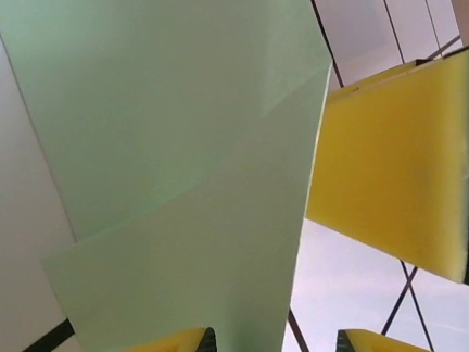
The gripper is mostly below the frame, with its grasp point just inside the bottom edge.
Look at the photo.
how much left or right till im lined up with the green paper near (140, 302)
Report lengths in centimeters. left 3.5
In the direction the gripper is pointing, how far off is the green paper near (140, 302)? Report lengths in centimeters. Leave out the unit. 1.8
